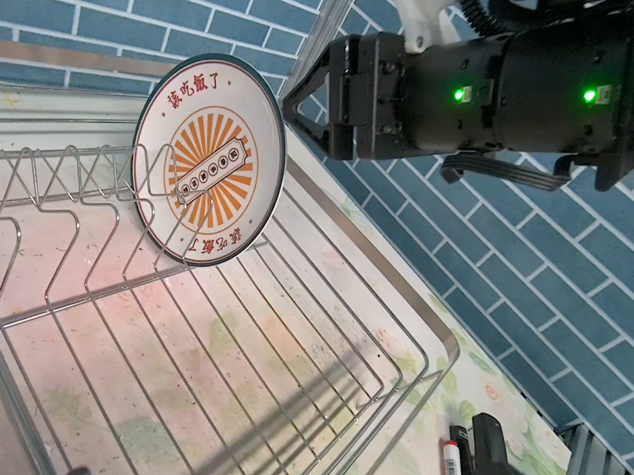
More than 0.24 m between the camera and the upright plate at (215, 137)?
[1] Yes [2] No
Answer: 1
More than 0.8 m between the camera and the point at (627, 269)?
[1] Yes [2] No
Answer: 2
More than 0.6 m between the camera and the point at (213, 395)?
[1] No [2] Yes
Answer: 1
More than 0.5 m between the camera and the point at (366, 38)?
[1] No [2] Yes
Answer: 1
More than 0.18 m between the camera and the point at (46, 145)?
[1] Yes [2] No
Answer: 1
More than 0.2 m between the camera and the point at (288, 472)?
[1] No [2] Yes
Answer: 2
